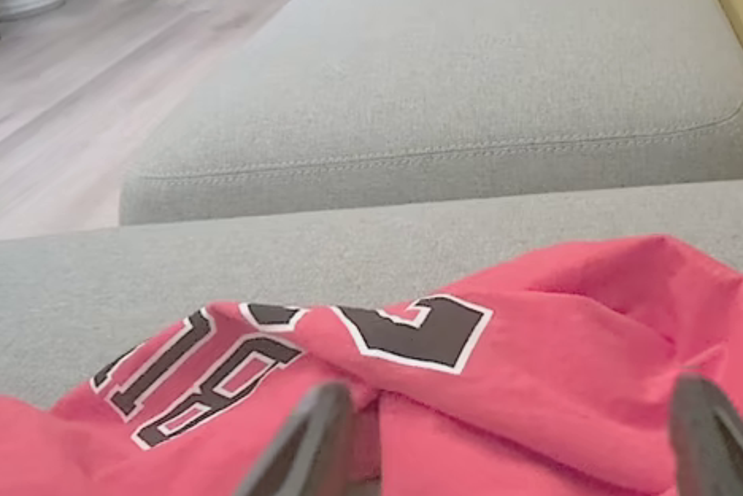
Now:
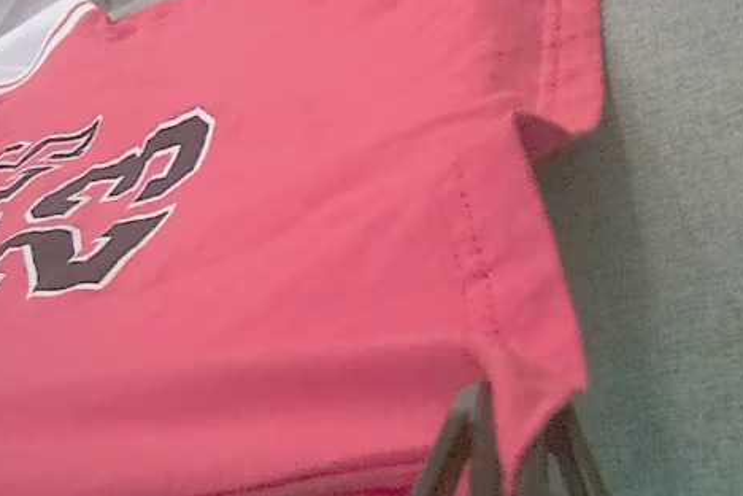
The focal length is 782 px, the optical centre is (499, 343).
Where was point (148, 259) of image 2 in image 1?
out of view
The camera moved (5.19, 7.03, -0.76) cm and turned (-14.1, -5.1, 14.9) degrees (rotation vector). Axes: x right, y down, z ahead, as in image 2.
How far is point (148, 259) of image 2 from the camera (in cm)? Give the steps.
In image 1: out of view, so can't triangulate
Estimated depth ≈ 22.1 cm
